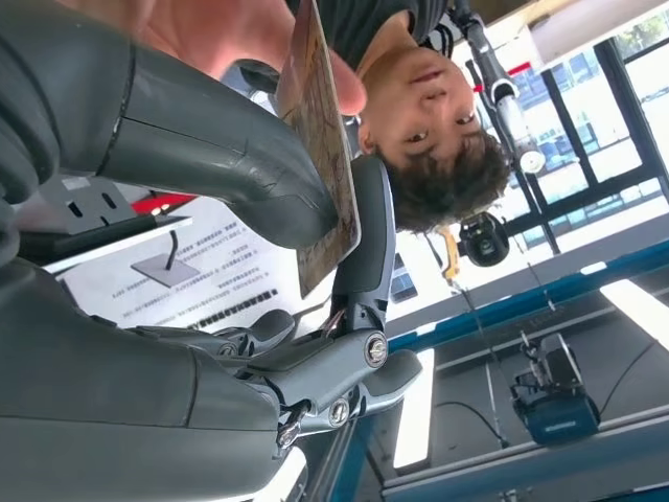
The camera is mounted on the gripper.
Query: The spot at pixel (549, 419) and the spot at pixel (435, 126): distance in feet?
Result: Approximately 5.0 ft
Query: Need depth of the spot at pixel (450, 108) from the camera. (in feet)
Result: Approximately 2.1 ft
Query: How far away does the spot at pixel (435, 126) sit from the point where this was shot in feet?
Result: Approximately 2.1 ft
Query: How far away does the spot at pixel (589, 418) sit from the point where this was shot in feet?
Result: Approximately 5.5 ft
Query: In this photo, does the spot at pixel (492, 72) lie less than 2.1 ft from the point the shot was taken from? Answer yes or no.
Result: No
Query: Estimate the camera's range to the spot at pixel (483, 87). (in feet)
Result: Approximately 5.2 ft
